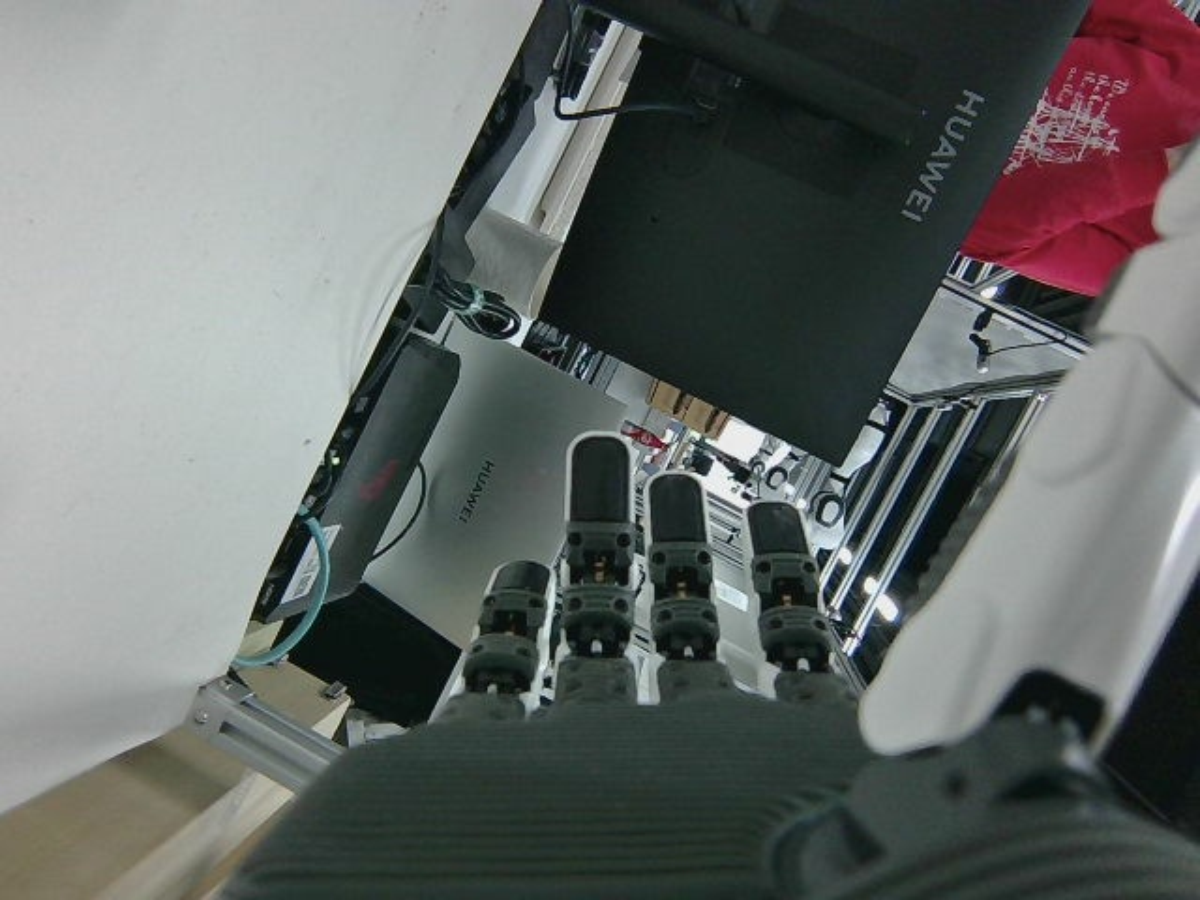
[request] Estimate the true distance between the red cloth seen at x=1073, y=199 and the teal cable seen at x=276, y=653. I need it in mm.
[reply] 1185
